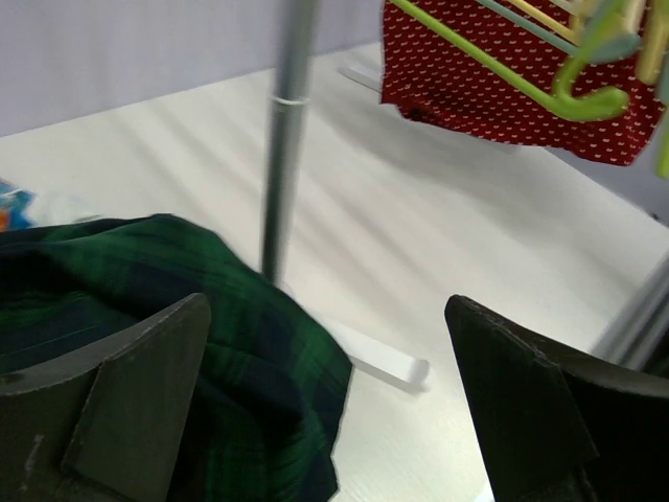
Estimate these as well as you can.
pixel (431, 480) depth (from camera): 0.363 metres
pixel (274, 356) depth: 0.255 metres
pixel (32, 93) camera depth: 0.541 metres
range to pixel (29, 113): 0.555 metres
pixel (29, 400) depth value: 0.062 metres
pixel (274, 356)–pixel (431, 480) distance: 0.215 metres
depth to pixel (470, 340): 0.130 metres
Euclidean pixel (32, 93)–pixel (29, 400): 0.645 metres
